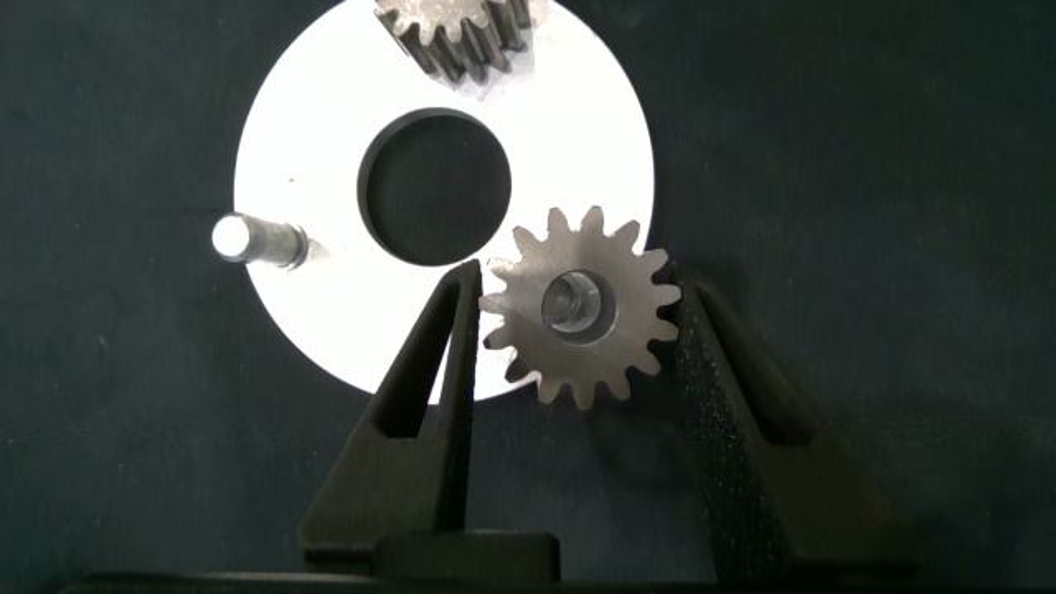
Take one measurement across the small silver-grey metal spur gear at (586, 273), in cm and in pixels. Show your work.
Physical size ≈ 3.6 cm
Edges: (567, 384), (598, 208)
Apparent size = √((598 − 567)² + (384 − 208)²) = 179 px
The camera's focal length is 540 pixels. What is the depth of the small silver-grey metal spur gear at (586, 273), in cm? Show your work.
Depth = focal length × physical size / apparent size = 540 × 3.6 / 179 = 10.9 cm
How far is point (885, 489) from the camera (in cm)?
16.1
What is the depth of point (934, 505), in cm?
16.0
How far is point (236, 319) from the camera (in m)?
0.184
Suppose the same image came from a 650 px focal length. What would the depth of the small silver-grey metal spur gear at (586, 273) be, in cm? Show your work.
Depth = focal length × physical size / apparent size = 650 × 3.6 / 179 = 13.1 cm
